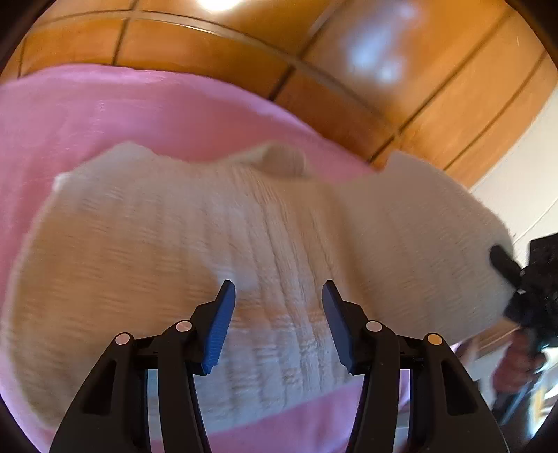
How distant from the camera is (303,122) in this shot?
513 millimetres

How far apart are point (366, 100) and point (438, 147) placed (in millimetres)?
395

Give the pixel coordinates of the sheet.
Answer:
[436, 216]

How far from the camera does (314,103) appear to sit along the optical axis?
18.89 inches

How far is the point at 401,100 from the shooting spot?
0.466 metres

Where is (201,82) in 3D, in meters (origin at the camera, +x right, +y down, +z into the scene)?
(-0.157, -0.305, 0.338)

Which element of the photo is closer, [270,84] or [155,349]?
[155,349]

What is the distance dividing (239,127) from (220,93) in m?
0.116

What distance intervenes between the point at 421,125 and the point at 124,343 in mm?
822

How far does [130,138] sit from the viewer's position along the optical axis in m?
0.191

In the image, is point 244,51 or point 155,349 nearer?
point 155,349

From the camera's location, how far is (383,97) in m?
0.463

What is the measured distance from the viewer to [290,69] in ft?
1.305

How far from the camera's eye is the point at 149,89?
10.12 inches

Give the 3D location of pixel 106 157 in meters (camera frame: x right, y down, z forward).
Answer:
(-0.169, -0.074, 0.151)

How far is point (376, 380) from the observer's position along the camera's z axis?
51 millimetres

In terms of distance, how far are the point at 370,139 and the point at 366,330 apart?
2.169 ft
